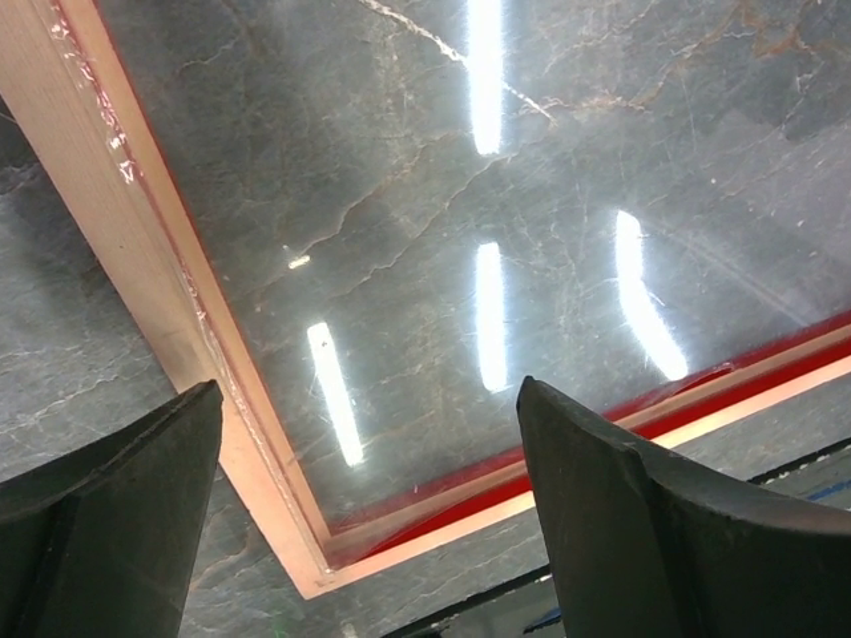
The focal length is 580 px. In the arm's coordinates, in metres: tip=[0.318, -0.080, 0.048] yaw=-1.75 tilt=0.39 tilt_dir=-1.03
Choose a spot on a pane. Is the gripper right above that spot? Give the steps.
Pane: at (599, 222)
Where the gripper would land: (333, 307)
Offset right in the image ≈ 0.094 m
Offset up in the image ≈ 0.016 m
Image right, in the arm's axes = (cos(yaw), sin(yaw)) = (cos(-1.75), sin(-1.75)) = (-0.178, -0.984)
Image up, in the arm's axes = (-sin(yaw), cos(yaw)) = (0.984, -0.178)
Move = offset right · image right + offset up · image up = 0.094 · (-0.178, -0.984) + 0.016 · (0.984, -0.178) = (-0.001, -0.095) m
Target = tip + move = (0.318, -0.080) + (-0.001, -0.095) = (0.317, -0.175) m
Length of the move = √((-0.001)² + (-0.095)²) = 0.095 m
Lined up (within 0.02 m)? 0.095 ≥ 0.02, so no
